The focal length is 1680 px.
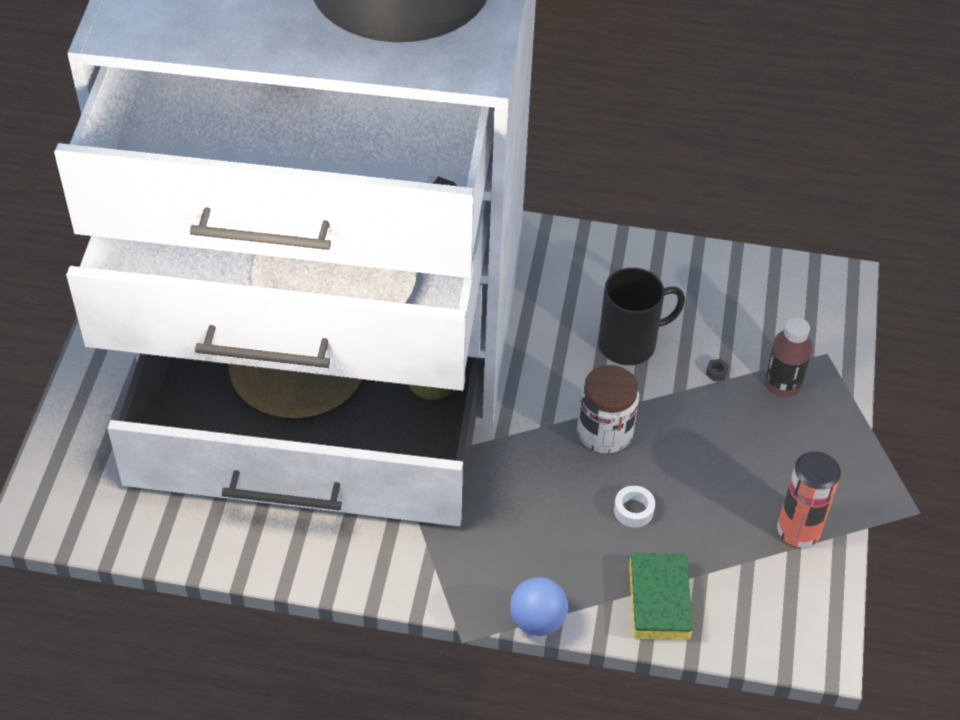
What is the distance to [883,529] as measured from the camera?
315.1cm

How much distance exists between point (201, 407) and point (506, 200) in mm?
515

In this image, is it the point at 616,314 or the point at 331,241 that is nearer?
the point at 331,241

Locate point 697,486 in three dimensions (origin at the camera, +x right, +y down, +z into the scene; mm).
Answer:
(269, 157, 2080)

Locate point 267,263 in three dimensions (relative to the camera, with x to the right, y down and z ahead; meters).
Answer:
(-0.238, -0.108, 1.885)

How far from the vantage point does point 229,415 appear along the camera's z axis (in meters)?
2.111

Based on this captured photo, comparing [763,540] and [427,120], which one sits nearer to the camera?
[427,120]

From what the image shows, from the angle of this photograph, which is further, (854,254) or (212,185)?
(854,254)

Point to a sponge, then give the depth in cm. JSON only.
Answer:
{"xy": [660, 596], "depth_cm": 195.2}

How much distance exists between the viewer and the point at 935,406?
333.4 cm

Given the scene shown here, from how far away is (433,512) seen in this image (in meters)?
2.002

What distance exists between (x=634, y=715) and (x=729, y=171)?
53.23 inches

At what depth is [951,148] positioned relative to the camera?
12.428ft

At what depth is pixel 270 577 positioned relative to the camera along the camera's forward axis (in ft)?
6.516

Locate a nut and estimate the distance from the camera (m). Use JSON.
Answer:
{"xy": [715, 374], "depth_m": 2.172}

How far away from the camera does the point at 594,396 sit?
2.037 meters

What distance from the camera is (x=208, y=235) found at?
166.7 cm

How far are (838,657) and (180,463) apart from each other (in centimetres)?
80.1

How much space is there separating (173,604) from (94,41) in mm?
1507
